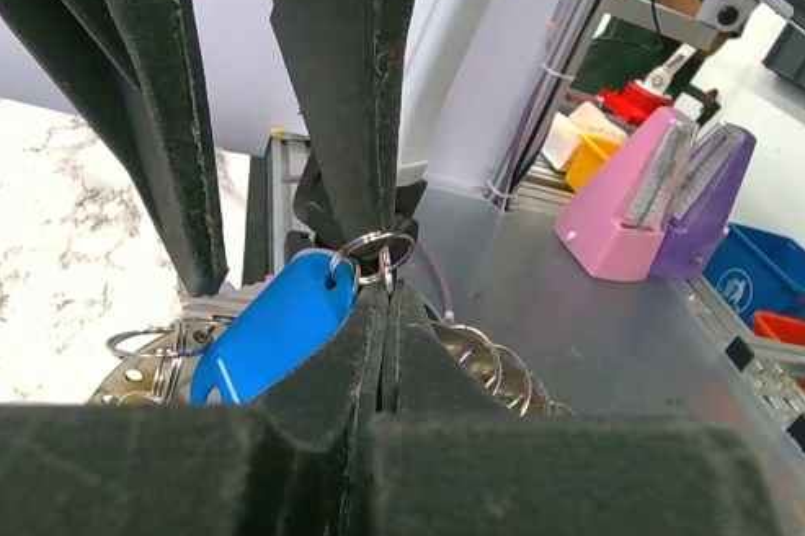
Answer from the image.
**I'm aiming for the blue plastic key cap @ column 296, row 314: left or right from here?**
Left.

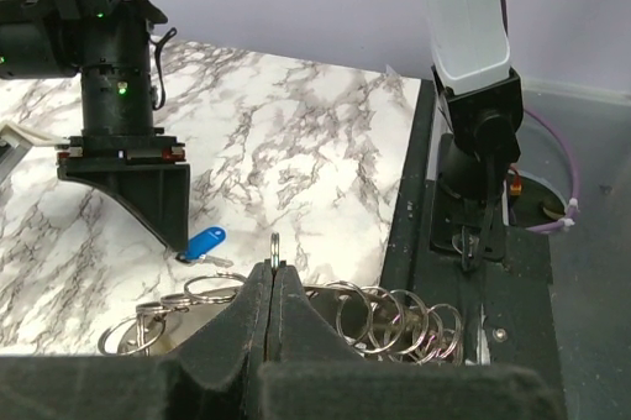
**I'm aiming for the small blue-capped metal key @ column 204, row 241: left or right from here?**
Left.

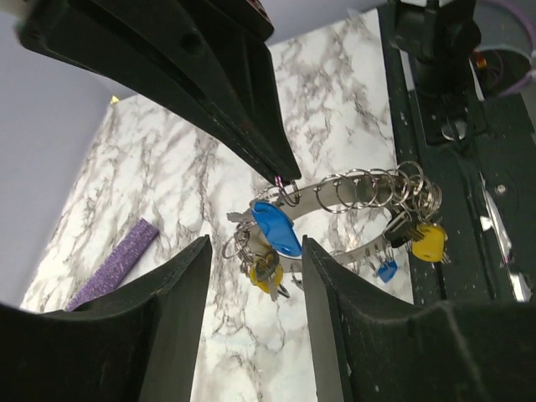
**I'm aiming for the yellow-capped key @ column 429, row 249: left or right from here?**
Right.

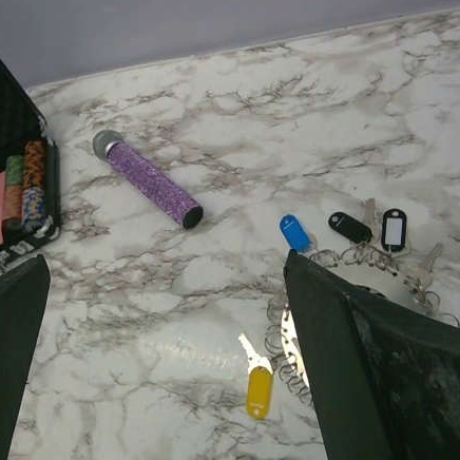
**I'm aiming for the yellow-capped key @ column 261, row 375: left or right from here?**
Right.

